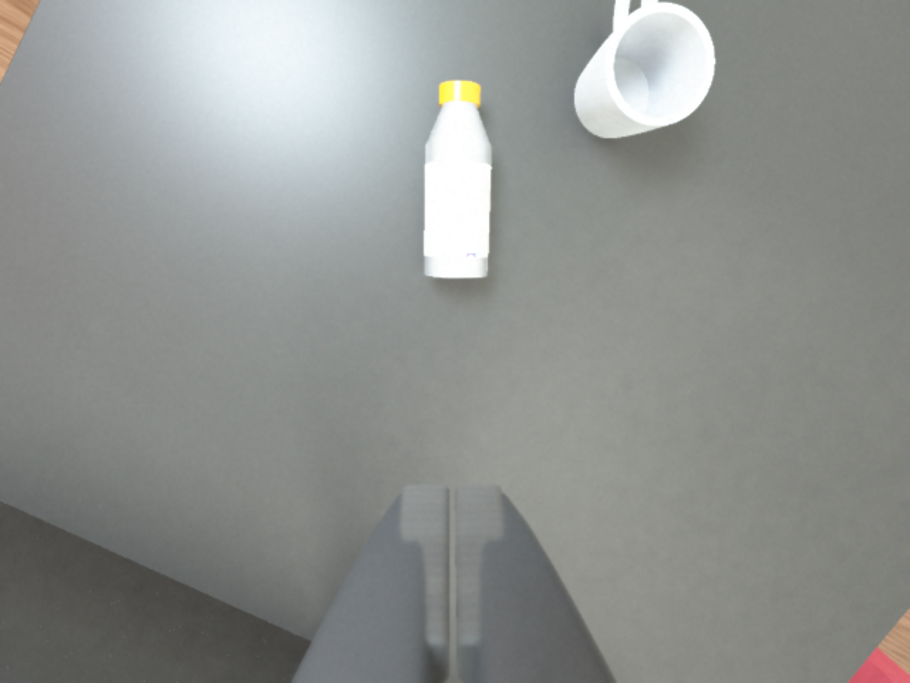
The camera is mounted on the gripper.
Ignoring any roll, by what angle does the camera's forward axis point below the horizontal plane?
77 degrees
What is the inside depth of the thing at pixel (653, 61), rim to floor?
7.4 cm
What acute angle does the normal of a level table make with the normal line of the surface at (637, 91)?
0 degrees
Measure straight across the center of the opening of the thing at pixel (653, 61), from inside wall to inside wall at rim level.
6.4 cm
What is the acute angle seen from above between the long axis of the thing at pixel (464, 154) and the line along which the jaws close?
88 degrees
